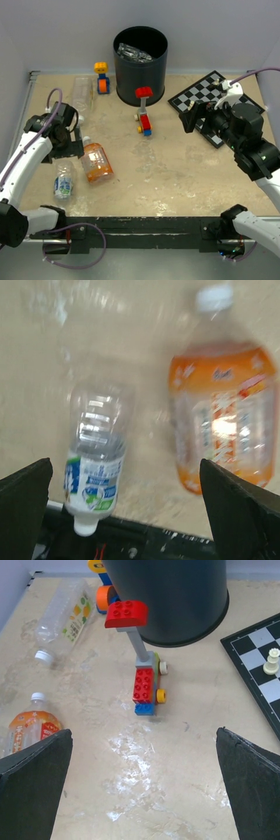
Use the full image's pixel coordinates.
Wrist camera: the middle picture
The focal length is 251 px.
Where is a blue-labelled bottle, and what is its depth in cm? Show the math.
Pixel: (96, 449)
Endpoints: (67, 452), (124, 462)
Apparent span = √((124 − 67)² + (462 − 452)²) = 58 px
True span ≈ 6.0 cm
Depth = focal length × true span / apparent span = 251 × 6.0 / 58 = 26.0 cm
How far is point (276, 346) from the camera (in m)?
0.266
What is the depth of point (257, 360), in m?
0.203
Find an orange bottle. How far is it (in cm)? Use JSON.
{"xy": [223, 414], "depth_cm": 21.8}
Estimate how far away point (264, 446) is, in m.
0.228
